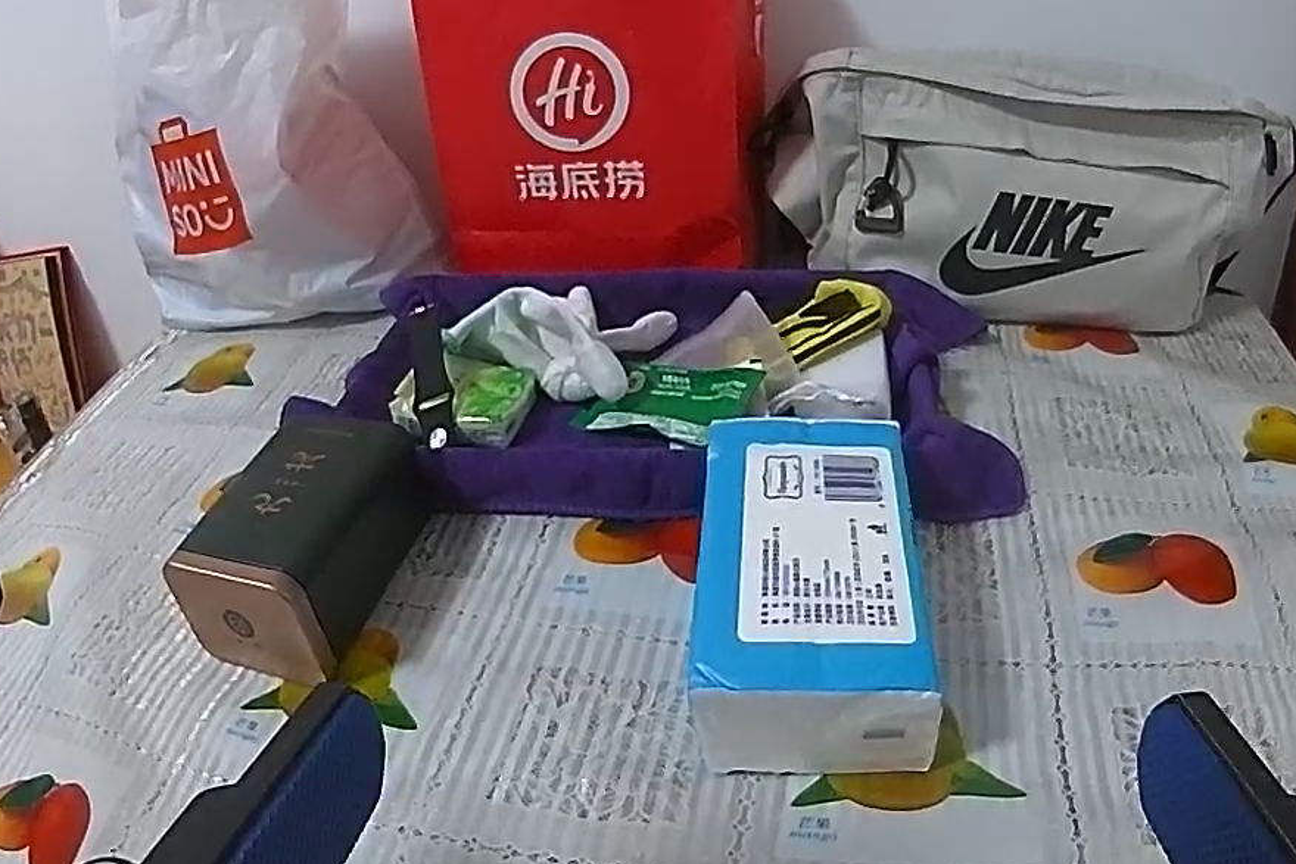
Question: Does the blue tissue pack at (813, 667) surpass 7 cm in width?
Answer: Yes.

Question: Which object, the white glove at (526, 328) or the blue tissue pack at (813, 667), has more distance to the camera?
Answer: The white glove.

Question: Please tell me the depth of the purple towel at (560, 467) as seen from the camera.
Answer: Approx. 443 mm.

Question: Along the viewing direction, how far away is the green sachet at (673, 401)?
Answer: Approx. 502 mm.

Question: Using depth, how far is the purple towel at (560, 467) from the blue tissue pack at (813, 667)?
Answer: Approx. 190 mm.

